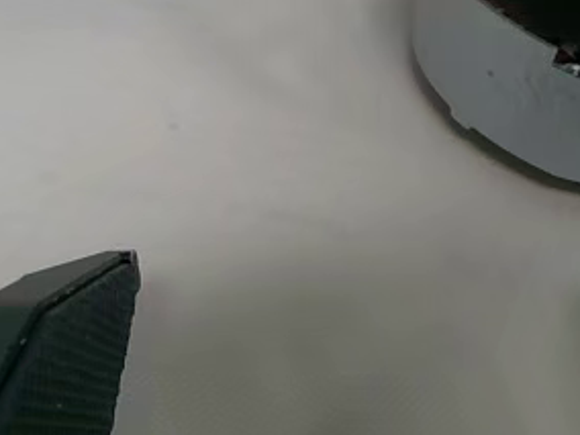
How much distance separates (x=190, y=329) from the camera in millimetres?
121

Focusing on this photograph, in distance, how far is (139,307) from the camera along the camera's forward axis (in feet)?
0.40

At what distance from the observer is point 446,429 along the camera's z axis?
11.3 cm

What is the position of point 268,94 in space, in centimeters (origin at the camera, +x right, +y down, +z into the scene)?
(-0.4, -2.4, 16.2)

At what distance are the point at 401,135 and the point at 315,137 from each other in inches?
0.67

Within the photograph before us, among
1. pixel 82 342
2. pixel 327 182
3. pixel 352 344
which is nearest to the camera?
pixel 82 342

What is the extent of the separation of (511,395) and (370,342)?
22mm

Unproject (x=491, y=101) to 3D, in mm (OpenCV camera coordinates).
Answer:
(37, -21, 145)

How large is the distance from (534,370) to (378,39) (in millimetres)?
87

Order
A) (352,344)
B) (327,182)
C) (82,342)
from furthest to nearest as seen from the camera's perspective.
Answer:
1. (327,182)
2. (352,344)
3. (82,342)

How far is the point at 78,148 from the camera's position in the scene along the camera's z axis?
0.15 meters

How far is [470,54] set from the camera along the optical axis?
145 mm

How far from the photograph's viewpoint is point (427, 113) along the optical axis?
0.16 meters

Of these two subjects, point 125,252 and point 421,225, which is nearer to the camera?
point 125,252

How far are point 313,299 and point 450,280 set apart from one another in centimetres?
2.3

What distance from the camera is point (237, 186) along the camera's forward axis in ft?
0.47

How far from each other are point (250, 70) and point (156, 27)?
0.02m

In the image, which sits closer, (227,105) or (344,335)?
(344,335)

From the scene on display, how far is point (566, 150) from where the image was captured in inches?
5.57

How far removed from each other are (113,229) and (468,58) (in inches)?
2.75

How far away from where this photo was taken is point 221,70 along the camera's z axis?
6.51 inches

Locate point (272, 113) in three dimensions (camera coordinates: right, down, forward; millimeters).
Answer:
(-3, -20, 158)

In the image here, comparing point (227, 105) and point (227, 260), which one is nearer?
point (227, 260)
